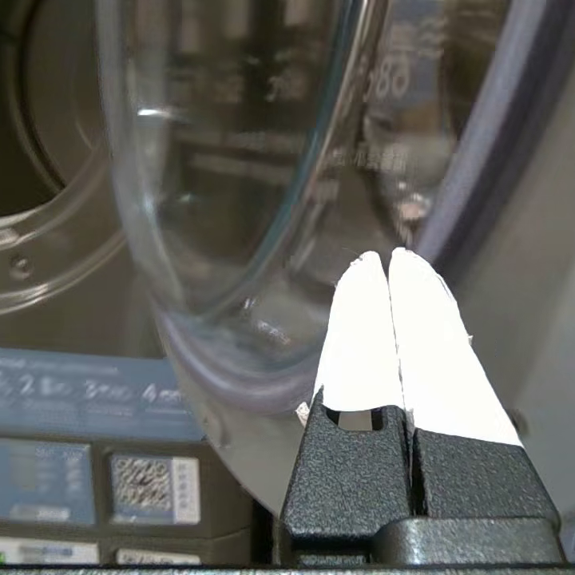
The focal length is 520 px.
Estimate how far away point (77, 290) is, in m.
0.528
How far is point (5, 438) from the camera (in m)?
0.572
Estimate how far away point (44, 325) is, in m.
0.537
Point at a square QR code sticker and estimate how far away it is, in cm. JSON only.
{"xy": [155, 481], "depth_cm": 58.8}
